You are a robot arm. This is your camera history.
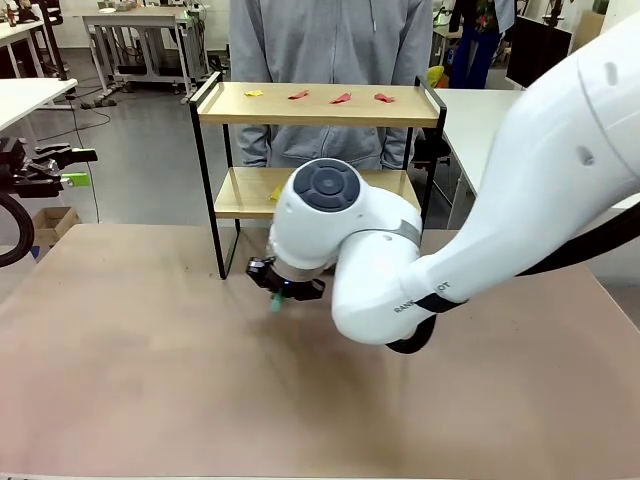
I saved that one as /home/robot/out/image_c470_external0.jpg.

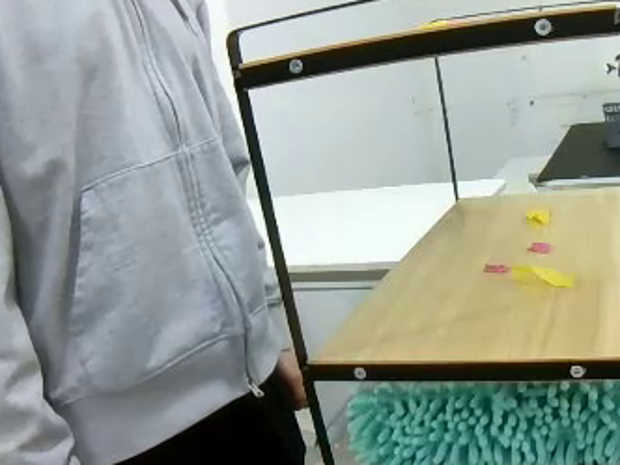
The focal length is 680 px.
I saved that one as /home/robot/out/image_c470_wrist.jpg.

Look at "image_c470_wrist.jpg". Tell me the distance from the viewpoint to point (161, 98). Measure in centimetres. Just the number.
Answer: 66.8
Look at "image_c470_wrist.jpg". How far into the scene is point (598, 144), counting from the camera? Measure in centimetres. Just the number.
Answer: 218.2
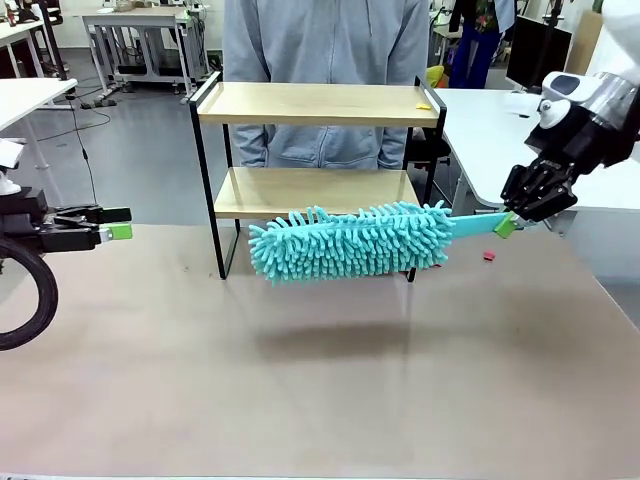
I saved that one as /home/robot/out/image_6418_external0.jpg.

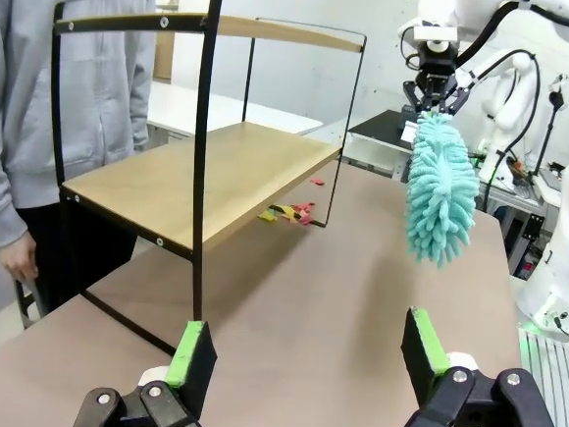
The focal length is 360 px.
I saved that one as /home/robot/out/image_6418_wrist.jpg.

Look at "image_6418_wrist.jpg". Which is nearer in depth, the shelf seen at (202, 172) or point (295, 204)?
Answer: shelf seen at (202, 172)
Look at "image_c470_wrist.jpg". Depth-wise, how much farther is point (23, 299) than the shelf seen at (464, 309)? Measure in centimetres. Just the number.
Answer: 15.5
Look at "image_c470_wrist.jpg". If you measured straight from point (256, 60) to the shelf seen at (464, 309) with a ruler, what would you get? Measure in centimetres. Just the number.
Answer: 20.4
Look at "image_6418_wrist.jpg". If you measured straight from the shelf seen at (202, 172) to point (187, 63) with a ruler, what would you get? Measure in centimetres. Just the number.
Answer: 200.0
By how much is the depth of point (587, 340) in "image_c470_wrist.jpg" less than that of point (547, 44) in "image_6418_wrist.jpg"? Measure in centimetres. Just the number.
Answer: 190.6
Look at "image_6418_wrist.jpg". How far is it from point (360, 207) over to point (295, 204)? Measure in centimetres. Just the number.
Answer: 15.0
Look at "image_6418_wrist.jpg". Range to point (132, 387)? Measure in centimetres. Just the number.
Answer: 31.6
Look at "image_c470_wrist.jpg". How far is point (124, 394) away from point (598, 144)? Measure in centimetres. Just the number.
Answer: 200.7
